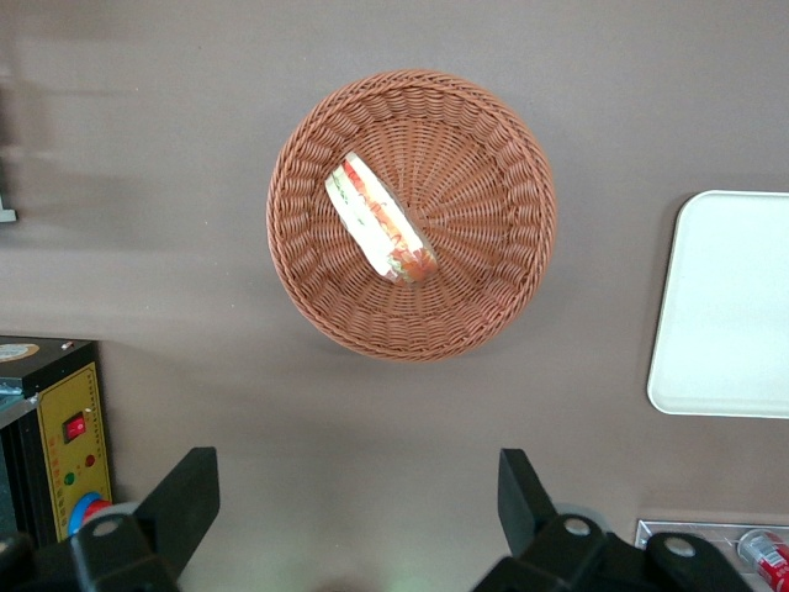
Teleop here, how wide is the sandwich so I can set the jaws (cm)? 5.0 centimetres
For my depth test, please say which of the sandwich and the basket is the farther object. the basket
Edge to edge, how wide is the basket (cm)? 29.2 centimetres
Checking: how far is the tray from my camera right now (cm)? 55.1 centimetres
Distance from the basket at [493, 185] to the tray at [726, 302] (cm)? 30.8 centimetres
